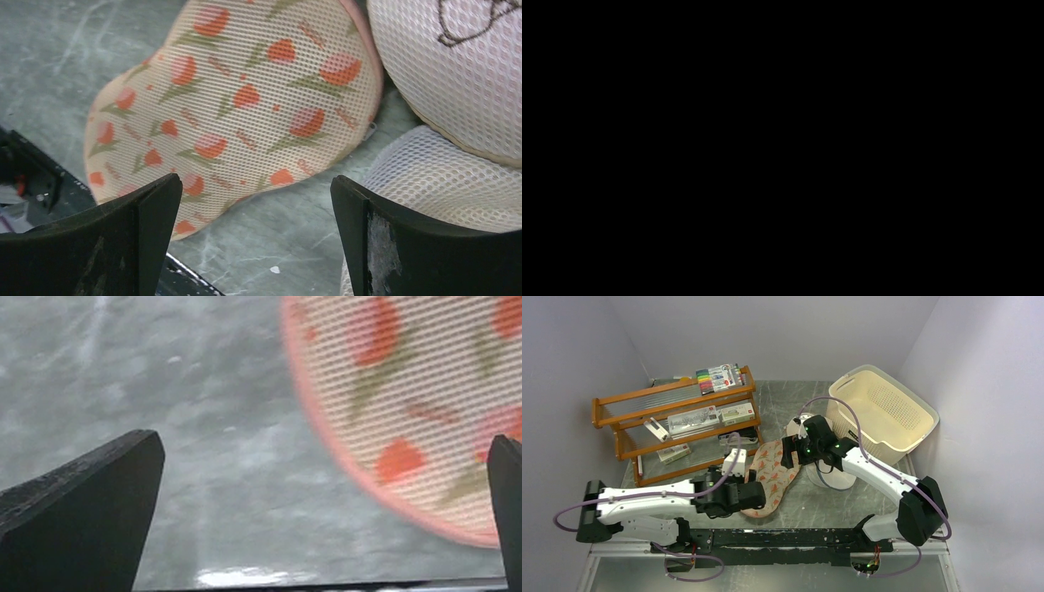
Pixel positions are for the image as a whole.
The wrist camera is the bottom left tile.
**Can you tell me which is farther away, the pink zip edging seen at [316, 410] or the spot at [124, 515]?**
the pink zip edging seen at [316, 410]

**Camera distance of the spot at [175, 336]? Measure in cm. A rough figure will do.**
31 cm

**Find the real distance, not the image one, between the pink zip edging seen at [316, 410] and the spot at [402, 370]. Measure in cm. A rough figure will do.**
4 cm

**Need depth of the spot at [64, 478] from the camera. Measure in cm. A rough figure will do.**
12 cm

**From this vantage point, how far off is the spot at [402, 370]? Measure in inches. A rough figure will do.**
10 in

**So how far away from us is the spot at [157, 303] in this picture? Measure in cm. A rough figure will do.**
31 cm

